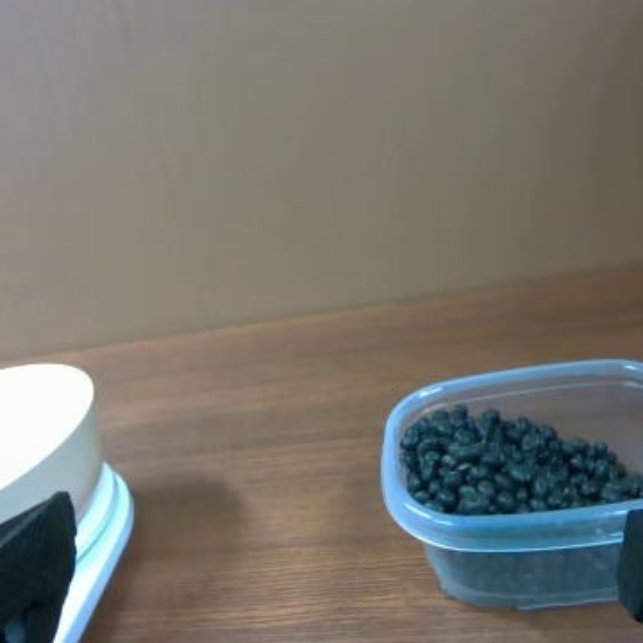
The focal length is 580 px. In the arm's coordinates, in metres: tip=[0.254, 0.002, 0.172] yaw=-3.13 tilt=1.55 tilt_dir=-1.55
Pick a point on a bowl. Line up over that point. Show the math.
Bowl: pixel (524, 561)
Where the gripper would land: below the picture
Gap right in the picture ~ 0.047 m
Gap up in the picture ~ 0.108 m
Picture right, in the arm's axes = (cos(yaw), sin(yaw)) = (cos(-3.13), sin(-3.13)) = (-1.000, -0.012)
Picture up, in the arm's axes = (-sin(yaw), cos(yaw)) = (0.012, -1.000)
Move = gap right * picture right + gap up * picture up = 0.047 * (-1.000, -0.012) + 0.108 * (0.012, -1.000) = (-0.046, -0.109) m
Goal = tip + move = (0.254, 0.002) + (-0.046, -0.109) = (0.208, -0.107) m
Distance to move = sqrt((-0.046)**2 + (-0.109)**2) = 0.118 m
Already lined up (within 0.02 m)? 0.118 >= 0.02, so no
